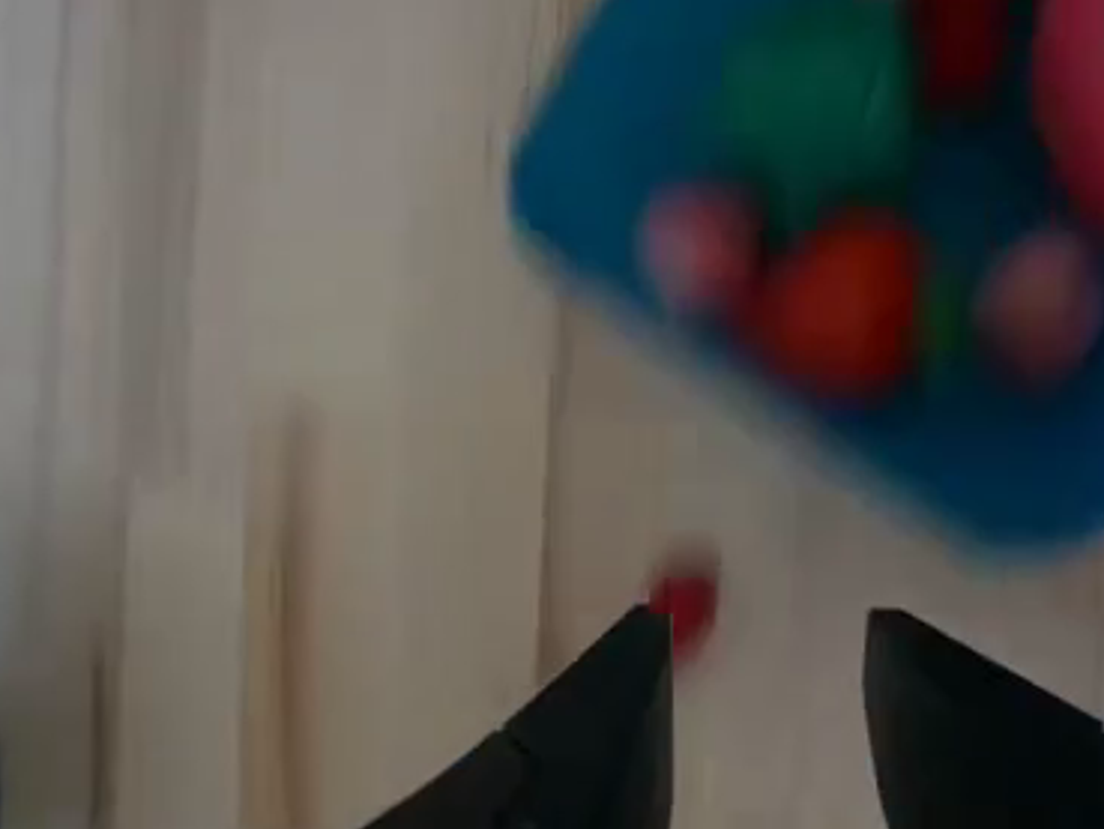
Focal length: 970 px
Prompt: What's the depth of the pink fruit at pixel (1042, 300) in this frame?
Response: about 20.1 cm

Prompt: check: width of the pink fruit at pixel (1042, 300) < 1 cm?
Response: no

